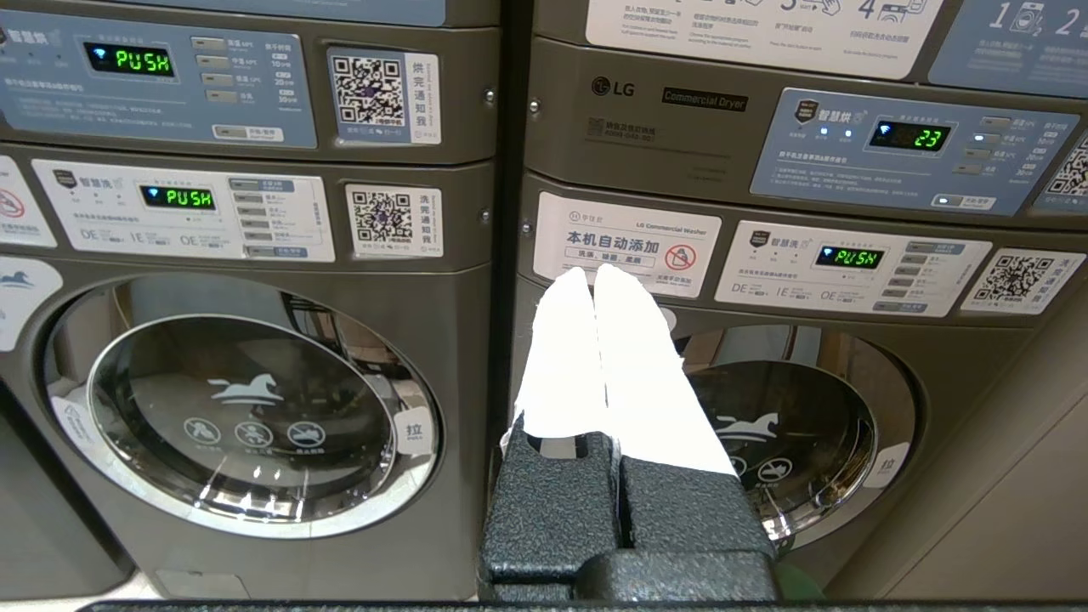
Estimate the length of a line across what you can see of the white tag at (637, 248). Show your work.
Physical size ≈ 18.8 cm
Opposite edges: (537, 234), (710, 259)
Size in the image = √((710 − 537)² + (259 − 234)²) = 175 px
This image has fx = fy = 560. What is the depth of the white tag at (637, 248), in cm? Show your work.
Distance = focal length × physical size ÷ size in the image = 560 × 18.8 ÷ 175 = 60.2 cm
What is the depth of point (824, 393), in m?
0.745
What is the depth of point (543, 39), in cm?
49.4
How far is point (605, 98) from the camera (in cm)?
50.2
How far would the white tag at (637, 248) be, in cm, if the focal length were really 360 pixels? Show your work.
Distance = focal length × physical size ÷ size in the image = 360 × 18.8 ÷ 175 = 38.7 cm
